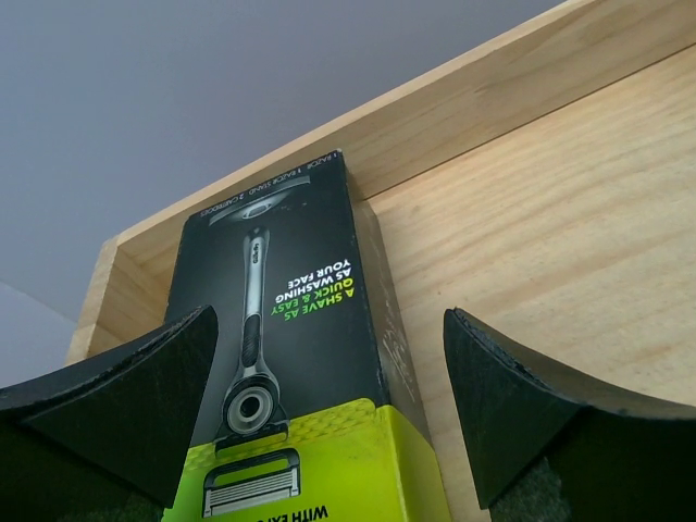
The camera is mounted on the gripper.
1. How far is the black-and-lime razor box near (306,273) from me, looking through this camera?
About 183 millimetres from the camera.
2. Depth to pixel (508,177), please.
Estimated at 239 millimetres.
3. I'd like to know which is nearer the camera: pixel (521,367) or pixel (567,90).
Pretty sure it's pixel (521,367).
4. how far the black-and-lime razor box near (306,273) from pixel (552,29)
Roughly 181 millimetres in a straight line.
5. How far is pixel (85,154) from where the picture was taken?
Estimated at 358 millimetres.
